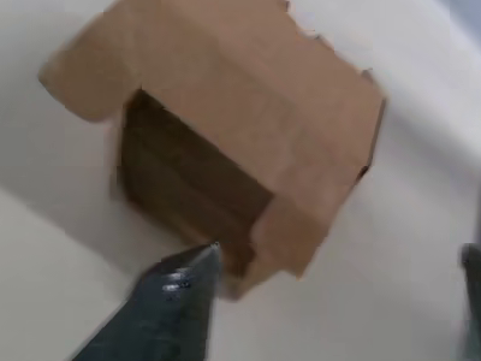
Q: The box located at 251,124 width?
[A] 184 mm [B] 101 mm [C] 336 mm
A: [B] 101 mm
